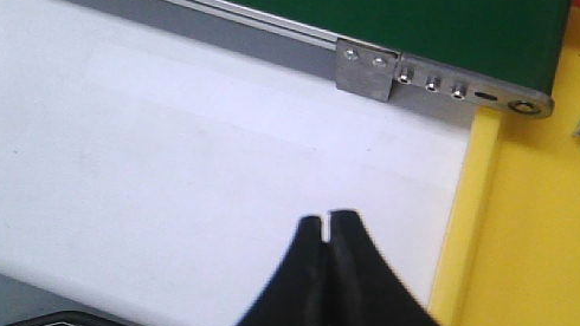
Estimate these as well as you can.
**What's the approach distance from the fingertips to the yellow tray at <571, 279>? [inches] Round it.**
7 inches

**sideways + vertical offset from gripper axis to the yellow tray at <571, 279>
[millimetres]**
right by 132 millimetres / down by 135 millimetres

